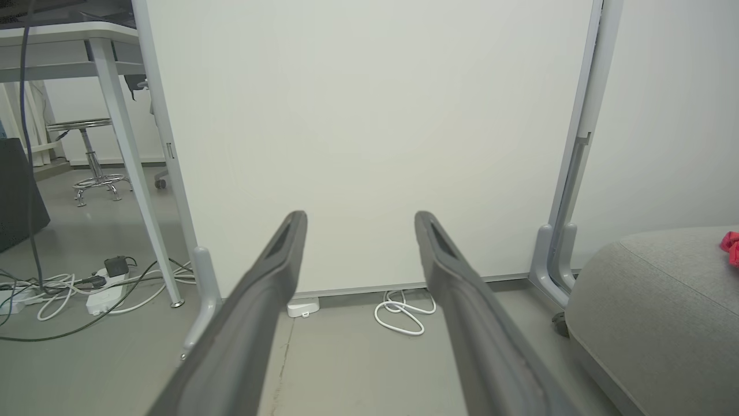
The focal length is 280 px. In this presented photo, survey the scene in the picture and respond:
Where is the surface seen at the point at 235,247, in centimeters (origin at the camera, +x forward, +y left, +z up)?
(74.3, 35.4, -12.8)

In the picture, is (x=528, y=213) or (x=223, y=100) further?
(x=528, y=213)

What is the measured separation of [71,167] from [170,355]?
10.205 ft

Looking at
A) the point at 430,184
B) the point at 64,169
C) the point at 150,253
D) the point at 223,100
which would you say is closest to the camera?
the point at 223,100

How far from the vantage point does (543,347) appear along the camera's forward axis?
2.307ft

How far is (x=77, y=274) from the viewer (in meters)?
1.071

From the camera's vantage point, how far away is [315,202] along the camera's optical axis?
2.362 ft

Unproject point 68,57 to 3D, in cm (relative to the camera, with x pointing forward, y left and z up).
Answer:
(67.8, 77.4, 36.4)

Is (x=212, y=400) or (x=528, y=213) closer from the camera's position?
(x=212, y=400)

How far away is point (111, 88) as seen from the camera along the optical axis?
0.705 metres

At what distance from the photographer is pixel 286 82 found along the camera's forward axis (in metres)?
0.616

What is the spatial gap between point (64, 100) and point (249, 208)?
2856 mm

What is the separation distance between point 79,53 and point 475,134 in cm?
103.0

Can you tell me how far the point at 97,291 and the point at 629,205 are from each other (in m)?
1.714

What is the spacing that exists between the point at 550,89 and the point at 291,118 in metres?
0.626

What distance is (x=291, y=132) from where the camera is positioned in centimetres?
65.4

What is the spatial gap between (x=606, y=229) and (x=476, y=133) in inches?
21.60

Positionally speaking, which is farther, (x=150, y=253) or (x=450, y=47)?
(x=150, y=253)

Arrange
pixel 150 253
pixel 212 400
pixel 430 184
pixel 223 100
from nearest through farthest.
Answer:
pixel 212 400 → pixel 223 100 → pixel 430 184 → pixel 150 253

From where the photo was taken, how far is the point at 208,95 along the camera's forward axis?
60.9 cm

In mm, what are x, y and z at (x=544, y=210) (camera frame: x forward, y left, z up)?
(800, -500, -33)

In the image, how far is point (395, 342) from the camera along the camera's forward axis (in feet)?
2.424

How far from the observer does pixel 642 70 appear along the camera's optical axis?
2.230 feet
